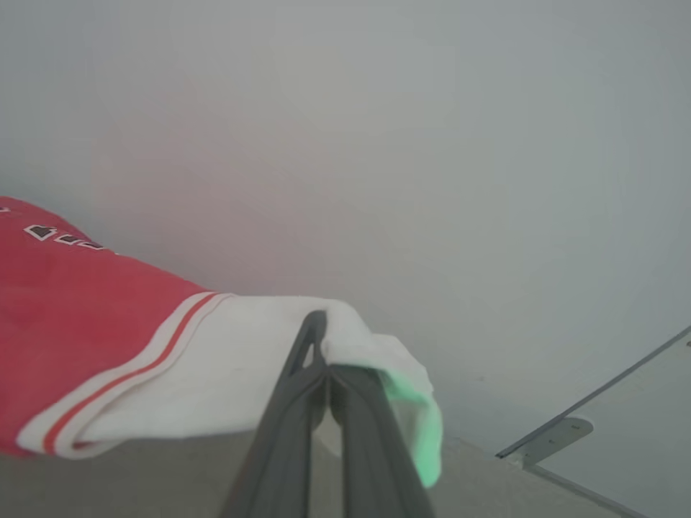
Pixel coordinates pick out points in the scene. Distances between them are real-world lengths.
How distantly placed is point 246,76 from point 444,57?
154mm

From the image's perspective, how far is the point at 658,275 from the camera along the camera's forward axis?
31.6 cm

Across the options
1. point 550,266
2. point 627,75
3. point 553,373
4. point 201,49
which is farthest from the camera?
point 553,373

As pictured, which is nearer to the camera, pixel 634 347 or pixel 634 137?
pixel 634 137

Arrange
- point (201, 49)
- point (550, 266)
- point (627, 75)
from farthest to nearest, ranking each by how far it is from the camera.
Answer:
point (550, 266)
point (201, 49)
point (627, 75)

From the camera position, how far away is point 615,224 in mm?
296

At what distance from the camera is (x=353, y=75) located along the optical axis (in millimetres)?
266

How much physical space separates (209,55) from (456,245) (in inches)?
10.63

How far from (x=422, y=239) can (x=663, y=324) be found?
24.9 centimetres

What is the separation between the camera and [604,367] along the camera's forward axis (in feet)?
1.282

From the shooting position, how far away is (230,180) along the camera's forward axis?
34.5cm

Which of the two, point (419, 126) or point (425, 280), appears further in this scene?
point (425, 280)

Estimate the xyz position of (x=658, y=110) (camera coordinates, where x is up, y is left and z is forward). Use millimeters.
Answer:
(102, -214, 244)

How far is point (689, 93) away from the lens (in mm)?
234

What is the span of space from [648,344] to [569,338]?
7.6 cm

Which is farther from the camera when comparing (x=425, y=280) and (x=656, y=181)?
(x=425, y=280)

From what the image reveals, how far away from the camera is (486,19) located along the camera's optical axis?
0.233 m

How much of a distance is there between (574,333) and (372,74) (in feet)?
1.057

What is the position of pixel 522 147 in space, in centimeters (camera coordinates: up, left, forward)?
(8.5, -13.4, 27.5)

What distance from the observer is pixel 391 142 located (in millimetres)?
291

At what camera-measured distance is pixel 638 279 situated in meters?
0.322

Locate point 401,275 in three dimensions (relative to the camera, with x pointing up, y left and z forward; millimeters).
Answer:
(-18, -57, 369)

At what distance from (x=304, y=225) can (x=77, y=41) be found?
26.5cm
